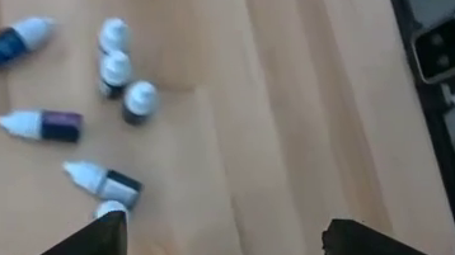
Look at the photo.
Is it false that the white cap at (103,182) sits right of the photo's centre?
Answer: yes
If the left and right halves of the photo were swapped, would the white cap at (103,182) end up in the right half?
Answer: yes
